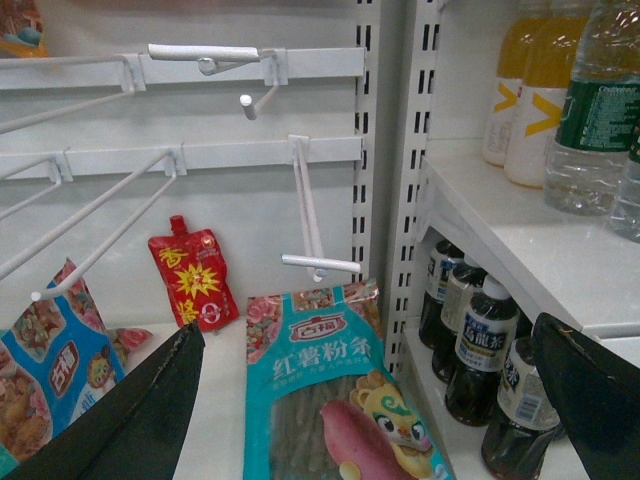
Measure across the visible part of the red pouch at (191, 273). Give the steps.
Real size ≈ 9.0 cm
Edge pixels: (165, 283), (224, 261)
Size in the image = √((224 − 165)² + (283 − 261)²) = 63 px
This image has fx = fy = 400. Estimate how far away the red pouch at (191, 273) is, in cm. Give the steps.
Distance from the camera = focal length × real size / size in the image = 400 × 9.0 / 63 = 57.1 cm
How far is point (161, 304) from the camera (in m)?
0.61
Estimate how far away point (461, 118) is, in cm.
52.2
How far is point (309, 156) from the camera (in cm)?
49.9
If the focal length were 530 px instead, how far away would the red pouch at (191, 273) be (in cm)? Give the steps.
Distance from the camera = focal length × real size / size in the image = 530 × 9.0 / 63 = 75.7 cm
